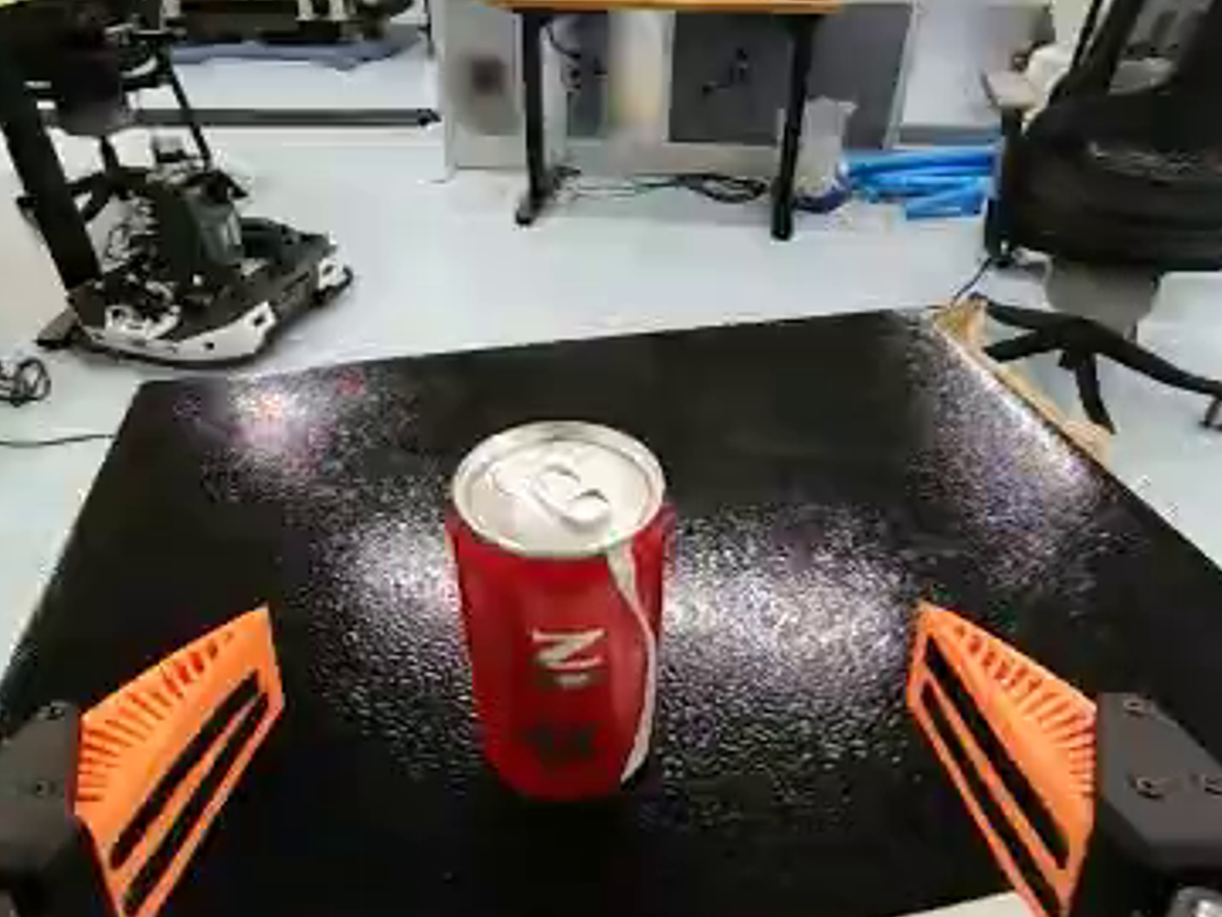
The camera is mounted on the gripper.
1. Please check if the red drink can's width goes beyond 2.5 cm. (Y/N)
Y
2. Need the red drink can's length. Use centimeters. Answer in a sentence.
It's 11 cm long.
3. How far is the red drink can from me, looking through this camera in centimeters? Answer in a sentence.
It's roughly 20 cm from the lens.
